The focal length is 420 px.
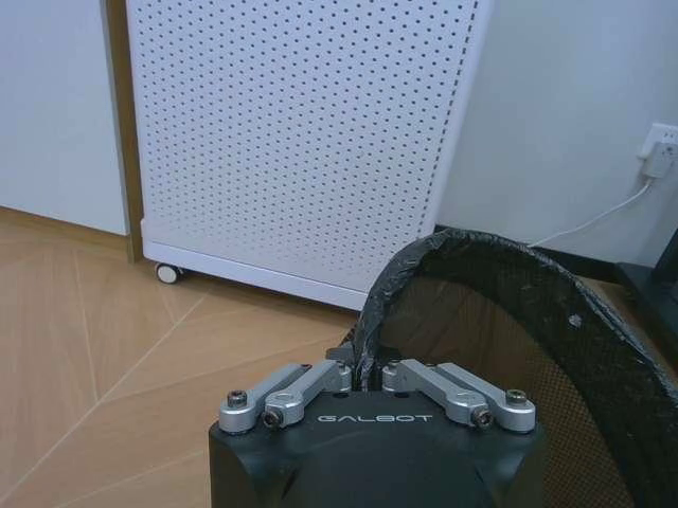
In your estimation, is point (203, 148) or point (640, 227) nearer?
point (203, 148)

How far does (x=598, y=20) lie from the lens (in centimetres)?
95.0

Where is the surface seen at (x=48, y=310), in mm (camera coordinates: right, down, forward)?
(-537, 94, 761)

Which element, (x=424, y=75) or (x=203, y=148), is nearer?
(x=424, y=75)

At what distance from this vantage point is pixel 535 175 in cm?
112.5

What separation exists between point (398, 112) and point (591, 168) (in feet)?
2.390

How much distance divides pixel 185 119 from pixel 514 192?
871 millimetres

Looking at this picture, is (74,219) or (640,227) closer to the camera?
(74,219)

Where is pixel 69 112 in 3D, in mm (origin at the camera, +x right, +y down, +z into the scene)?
(-517, -280, 789)

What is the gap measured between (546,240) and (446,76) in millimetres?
764

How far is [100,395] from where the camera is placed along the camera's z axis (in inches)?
24.31

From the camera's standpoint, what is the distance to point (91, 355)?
2.243 ft

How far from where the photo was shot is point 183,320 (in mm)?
796

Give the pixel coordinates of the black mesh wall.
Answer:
(498,318)

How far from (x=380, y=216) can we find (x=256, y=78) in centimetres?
29.6

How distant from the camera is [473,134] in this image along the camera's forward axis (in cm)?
111.9

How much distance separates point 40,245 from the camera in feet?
3.110

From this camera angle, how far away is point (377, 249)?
2.422ft
